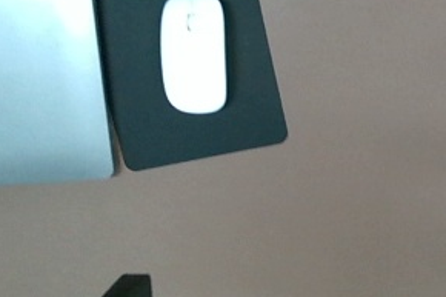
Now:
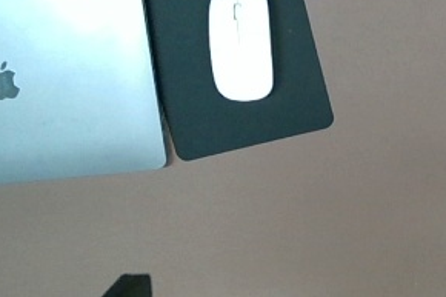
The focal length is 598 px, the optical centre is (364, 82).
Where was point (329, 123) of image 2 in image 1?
[284, 138]
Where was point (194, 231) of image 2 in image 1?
[141, 243]
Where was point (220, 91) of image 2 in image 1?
[171, 102]
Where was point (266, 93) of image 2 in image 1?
[219, 105]
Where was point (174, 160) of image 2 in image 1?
[122, 170]
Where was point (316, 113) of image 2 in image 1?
[270, 127]
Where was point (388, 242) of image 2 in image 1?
[340, 261]
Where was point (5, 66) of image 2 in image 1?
out of view
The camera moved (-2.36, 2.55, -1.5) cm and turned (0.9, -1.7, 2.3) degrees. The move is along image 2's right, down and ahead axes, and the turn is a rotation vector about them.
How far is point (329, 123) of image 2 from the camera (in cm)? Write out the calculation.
In image 1: (284, 138)
Lens distortion: small
With the camera's turn undone = (284, 138) rotated by (-0.9, 1.7, -2.3) degrees = (304, 150)
Parallax in y = 150 − 123 = 27 px
Pixels from centre = 150 − 82 = 68 px
Depth = (focal length × move down − pixels from centre × move ahead) / parallax = (598 × 2.55 − 68 × (-1.5)) / 27 = (1524.9 − (-102)) / 27 = 1626.9 / 27 = 60.3 cm
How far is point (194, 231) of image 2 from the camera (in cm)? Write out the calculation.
In image 1: (141, 243)
Lens distortion: small
With the camera's turn undone = (141, 243) rotated by (-0.9, 1.7, -2.3) degrees = (167, 260)
Parallax in y = 260 − 231 = 29 px
Pixels from centre = 260 − 82 = 178 px
Depth = (focal length × move down − pixels from centre × move ahead) / parallax = (598 × 2.55 − 178 × (-1.5)) / 29 = (1524.9 − (-267)) / 29 = 1791.9 / 29 = 61.8 cm
